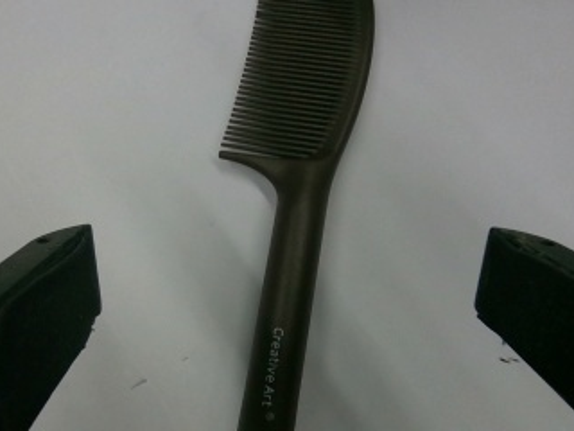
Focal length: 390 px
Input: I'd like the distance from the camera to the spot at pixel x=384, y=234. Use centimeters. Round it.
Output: Somewhere near 16 cm.
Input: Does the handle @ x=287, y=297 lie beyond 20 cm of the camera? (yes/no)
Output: No
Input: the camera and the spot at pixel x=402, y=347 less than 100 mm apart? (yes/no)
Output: No
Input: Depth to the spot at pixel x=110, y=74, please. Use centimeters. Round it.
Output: It's about 16 cm away.
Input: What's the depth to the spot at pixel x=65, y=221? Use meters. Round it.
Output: About 0.15 m.
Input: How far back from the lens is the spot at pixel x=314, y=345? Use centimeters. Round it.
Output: I'd say 15 cm.
